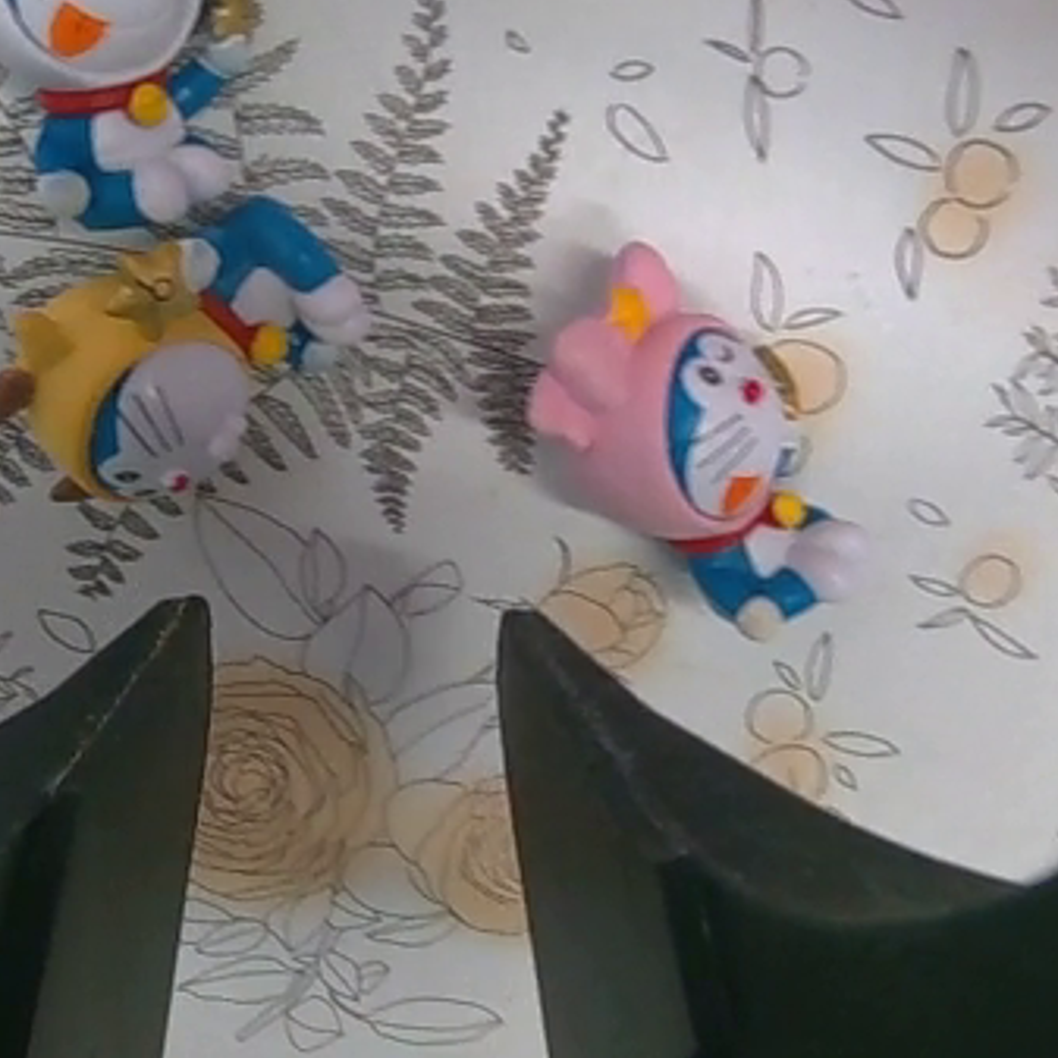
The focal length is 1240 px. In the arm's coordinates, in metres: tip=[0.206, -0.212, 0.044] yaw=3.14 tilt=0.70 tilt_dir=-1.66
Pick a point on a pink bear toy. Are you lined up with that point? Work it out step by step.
Pink bear toy: pixel (670, 412)
Spot straight below the gripper: (337, 579)
Error right in the picture ≈ 0.038 m
Error up in the picture ≈ 0.028 m
Picture right, in the arm's axes = (cos(yaw), sin(yaw)) = (cos(3.14), sin(3.14)) = (-1.000, 0.002)
Picture up, in the arm's axes = (-sin(yaw), cos(yaw)) = (-0.002, -1.000)
Move = error right * picture right + error up * picture up = 0.038 * (-1.000, 0.002) + 0.028 * (-0.002, -1.000) = (-0.038, -0.028) m
Goal = tip + move = (0.206, -0.212) + (-0.038, -0.028) = (0.168, -0.240) m
Distance to move = sqrt((-0.038)^2 + (-0.028)^2) = 0.047 m
Lined up (within 0.02 m)? 0.047 >= 0.02, so no
